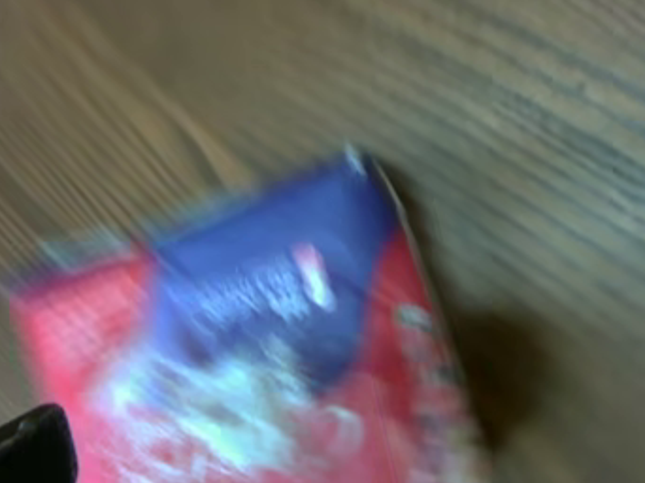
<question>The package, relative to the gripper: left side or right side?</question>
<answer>left</answer>
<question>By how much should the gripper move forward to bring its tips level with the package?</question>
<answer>around 7.3 cm</answer>
